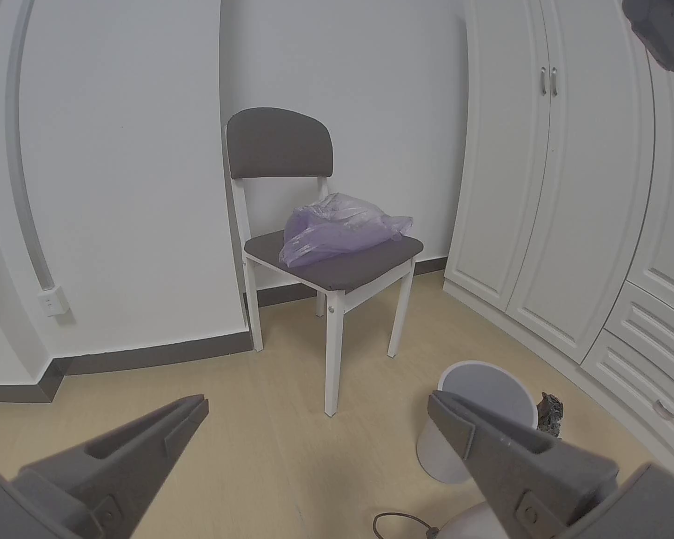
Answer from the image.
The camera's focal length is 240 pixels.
> How far does the surface at column 374, row 391 lie from the point of view of this shot in cm? Just the number.
70.9
> Please tell me the depth of the surface at column 344, row 447 as seen from the camera. Measure in cm. Just the number.
53.2
> Is the camera more than 88 cm away from the surface at column 148, row 268? Answer yes or no.
No
> Can you estimate how far the surface at column 423, row 288 is from the surface at column 315, row 347 in cm? Just the number.
76.4
> Would you say the surface at column 224, row 66 or the surface at column 434, row 76 is farther from the camera?
surface at column 434, row 76
> What is the depth value of the surface at column 315, row 347 in cm? Just the number.
88.1
> Give me the range from the camera to the surface at column 423, row 288. Measure in cm. Just the number.
135.0
